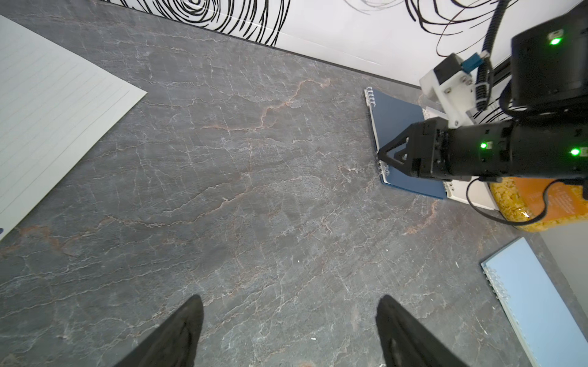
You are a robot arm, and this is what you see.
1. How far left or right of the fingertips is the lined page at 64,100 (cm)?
Left 22.9 cm
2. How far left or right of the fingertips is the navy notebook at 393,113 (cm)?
Right 20.8 cm
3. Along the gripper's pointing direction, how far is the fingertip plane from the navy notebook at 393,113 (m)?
0.376 m
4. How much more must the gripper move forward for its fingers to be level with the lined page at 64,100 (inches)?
6.2 in
